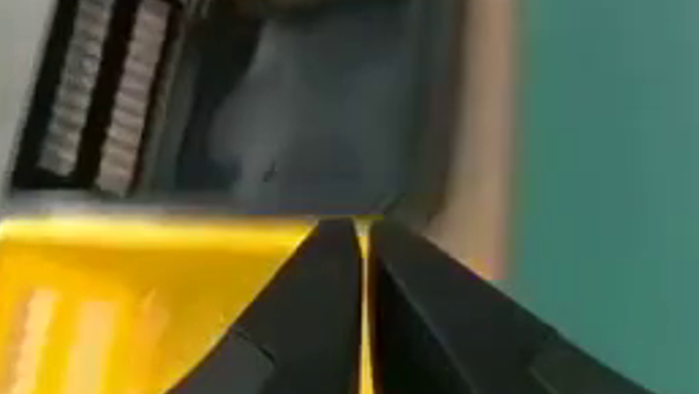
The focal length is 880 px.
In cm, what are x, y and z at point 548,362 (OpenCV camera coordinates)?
(1.5, 1.3, 7.1)

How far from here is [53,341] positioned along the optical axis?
12.37 inches

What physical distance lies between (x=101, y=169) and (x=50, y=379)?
0.278ft

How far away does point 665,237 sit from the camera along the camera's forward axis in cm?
37.9

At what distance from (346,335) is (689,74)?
1.162 feet

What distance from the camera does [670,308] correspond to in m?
0.371

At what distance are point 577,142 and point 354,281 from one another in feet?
1.118

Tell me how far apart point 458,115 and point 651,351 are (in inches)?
6.30

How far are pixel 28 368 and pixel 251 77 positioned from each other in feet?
0.466

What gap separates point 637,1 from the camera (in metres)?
0.410

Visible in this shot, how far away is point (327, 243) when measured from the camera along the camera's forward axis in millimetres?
96

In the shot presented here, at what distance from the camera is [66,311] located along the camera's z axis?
31.8cm

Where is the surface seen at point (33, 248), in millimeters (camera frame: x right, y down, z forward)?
(-110, 18, 302)

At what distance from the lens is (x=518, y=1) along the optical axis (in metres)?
0.275

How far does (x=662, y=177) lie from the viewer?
0.386m

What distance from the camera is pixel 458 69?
269 millimetres

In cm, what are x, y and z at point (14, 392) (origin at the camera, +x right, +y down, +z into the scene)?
(-11.6, 6.7, 30.4)

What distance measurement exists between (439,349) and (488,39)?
209mm
